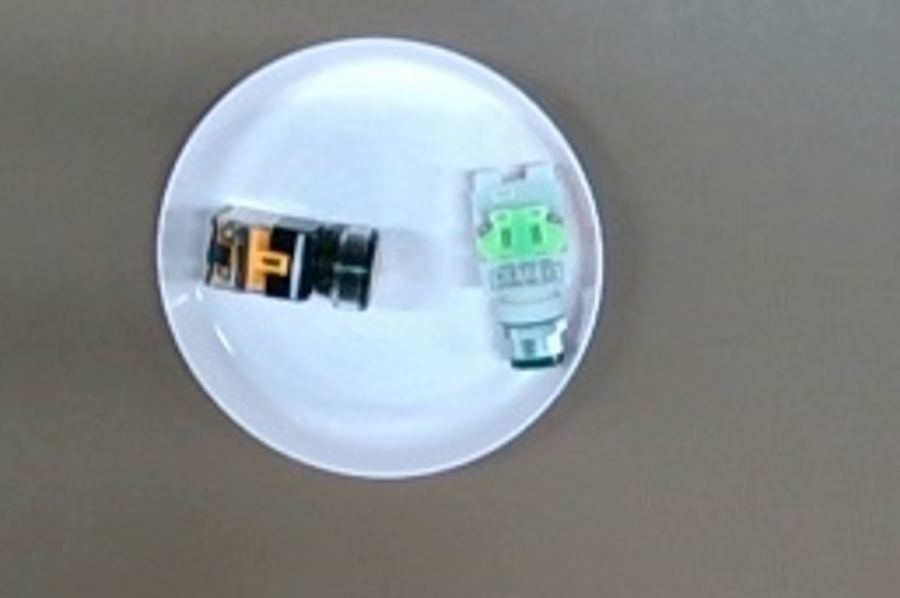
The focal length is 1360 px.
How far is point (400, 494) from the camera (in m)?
0.60
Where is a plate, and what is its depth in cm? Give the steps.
Pixel: (372, 414)
Edge pixels: (159, 258), (604, 258)
Apparent span = 604 - 159 = 445 px
Actual span ≈ 18.5 cm
Depth = focal length * actual span / apparent span = 1360 * 18.5 / 445 = 56.5 cm
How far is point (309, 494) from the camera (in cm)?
60.5
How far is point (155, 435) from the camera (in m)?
0.60
